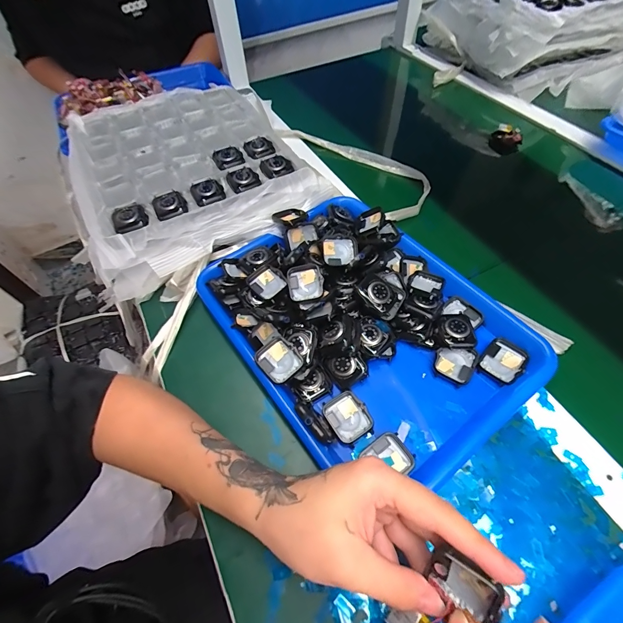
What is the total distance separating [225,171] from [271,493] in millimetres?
393

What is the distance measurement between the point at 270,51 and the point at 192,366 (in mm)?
1359

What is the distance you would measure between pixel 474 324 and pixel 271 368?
0.743ft

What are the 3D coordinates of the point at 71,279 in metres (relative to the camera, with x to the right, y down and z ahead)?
(-1.053, -0.141, 1.455)

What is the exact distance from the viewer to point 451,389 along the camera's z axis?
0.333 metres

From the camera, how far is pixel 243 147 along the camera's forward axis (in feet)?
1.592

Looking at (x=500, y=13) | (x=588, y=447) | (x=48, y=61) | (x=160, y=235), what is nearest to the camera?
(x=588, y=447)

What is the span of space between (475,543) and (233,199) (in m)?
0.403

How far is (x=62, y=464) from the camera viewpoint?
28.2cm

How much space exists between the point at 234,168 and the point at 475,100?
61.5cm

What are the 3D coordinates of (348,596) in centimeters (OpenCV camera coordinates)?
(2.8, 21.9, 25.5)

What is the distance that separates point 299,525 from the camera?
20.0cm

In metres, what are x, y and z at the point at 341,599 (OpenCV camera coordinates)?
(0.023, 0.220, 0.253)

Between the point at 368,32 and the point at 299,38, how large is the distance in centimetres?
27.4

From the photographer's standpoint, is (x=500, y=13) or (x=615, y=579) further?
(x=500, y=13)

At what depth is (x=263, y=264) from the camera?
1.300 feet

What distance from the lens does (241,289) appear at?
38.6 cm

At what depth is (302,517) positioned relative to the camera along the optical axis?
0.662 feet

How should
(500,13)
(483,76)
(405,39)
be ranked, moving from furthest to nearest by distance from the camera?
(405,39) → (483,76) → (500,13)

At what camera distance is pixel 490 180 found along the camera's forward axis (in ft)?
7.116

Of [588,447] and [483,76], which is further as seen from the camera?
[483,76]

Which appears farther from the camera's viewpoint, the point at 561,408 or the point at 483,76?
the point at 483,76

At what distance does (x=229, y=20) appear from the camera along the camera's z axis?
0.566 m
